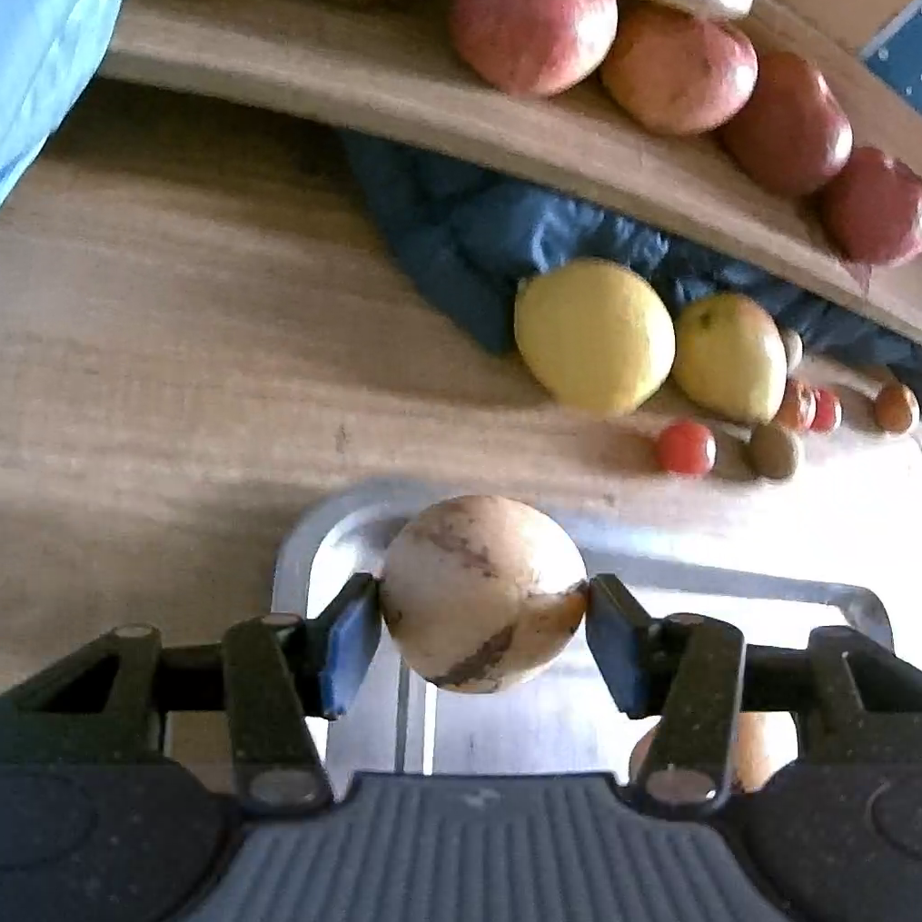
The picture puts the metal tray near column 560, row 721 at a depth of eight inches.
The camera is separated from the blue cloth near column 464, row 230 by ten inches.
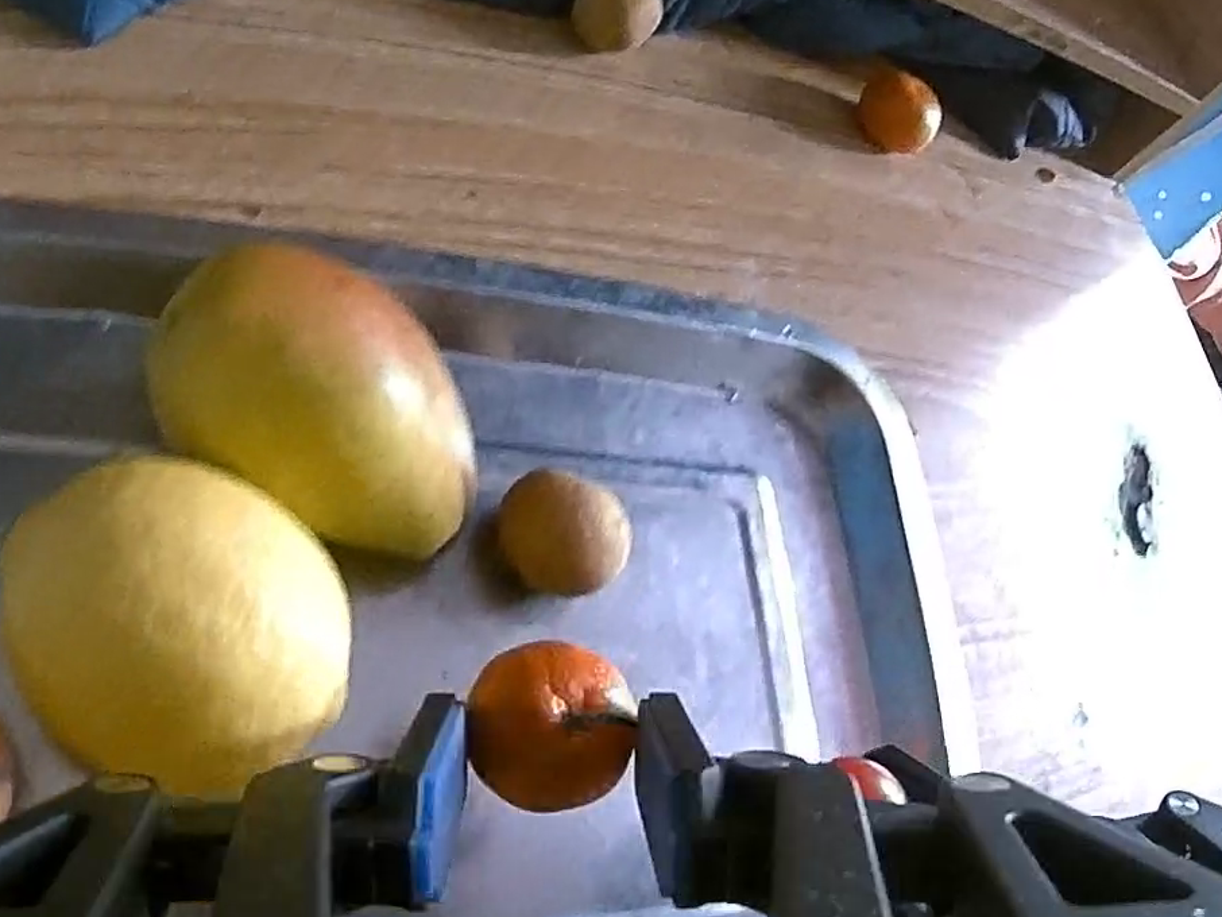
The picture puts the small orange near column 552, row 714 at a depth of six inches.
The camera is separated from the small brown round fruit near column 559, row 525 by eight inches.
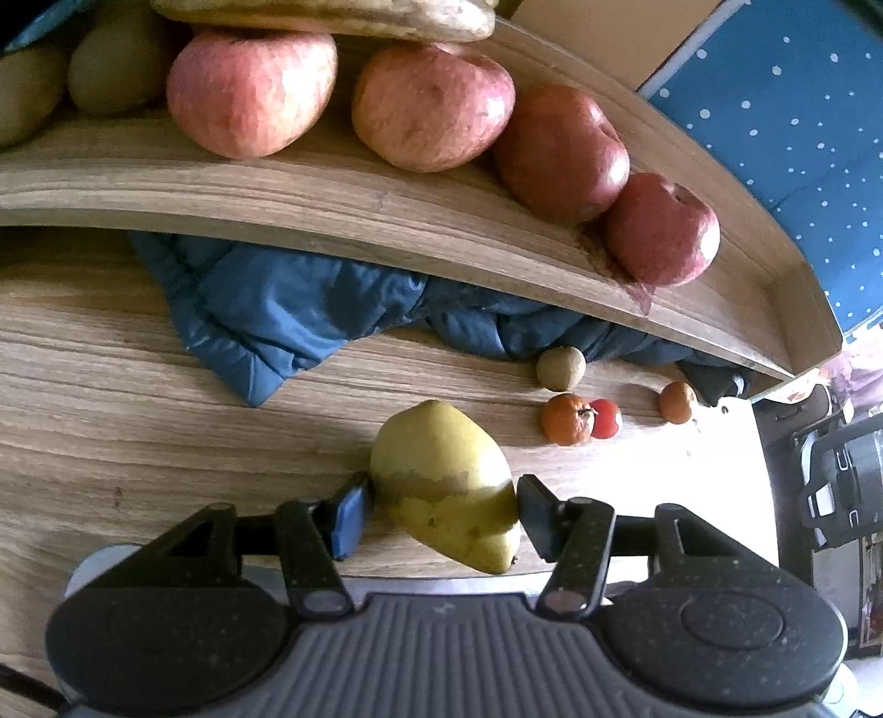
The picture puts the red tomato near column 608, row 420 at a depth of nine inches.
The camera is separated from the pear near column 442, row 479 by five inches.
